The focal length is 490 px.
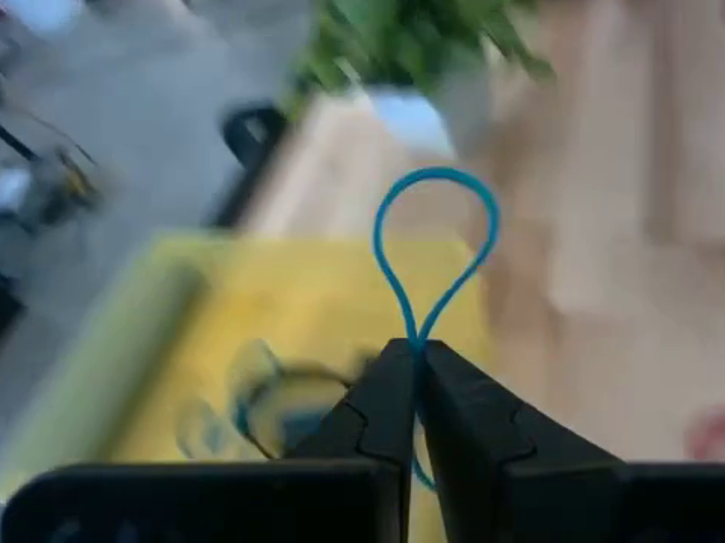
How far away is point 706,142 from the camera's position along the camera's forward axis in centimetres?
27.8

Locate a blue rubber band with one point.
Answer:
[414,335]

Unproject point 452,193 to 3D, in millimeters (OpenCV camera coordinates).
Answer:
(63, -55, 344)

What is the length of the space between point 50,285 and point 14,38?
2.65 meters

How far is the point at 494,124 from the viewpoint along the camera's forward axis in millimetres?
365

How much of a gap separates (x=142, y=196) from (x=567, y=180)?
89.35 inches

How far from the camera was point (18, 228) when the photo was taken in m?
2.54

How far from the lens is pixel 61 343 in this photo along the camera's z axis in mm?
1877

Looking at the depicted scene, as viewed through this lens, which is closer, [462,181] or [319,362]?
[319,362]

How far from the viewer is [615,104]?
325mm

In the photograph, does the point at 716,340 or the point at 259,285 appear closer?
the point at 716,340

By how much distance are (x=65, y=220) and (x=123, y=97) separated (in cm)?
108.3

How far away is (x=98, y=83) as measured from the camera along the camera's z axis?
3.44 m

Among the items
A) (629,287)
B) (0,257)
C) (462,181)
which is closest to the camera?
(629,287)

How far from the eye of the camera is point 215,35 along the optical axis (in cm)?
307.0

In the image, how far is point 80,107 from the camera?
3.28 metres

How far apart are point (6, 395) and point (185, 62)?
2.12 meters

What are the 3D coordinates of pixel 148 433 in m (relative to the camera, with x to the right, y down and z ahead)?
(-0.146, 0.112, 0.336)
